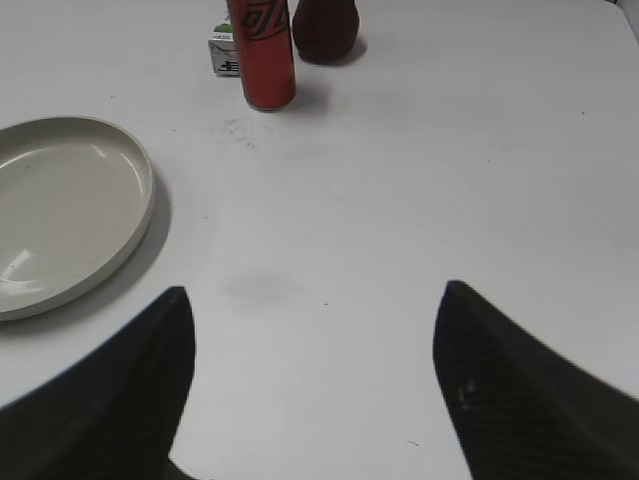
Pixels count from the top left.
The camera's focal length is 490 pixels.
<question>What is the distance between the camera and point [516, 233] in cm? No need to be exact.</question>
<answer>40cm</answer>
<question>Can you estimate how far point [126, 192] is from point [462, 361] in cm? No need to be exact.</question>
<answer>39cm</answer>
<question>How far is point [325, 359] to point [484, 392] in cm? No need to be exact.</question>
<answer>26cm</answer>
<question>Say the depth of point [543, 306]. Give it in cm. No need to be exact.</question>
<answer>36cm</answer>
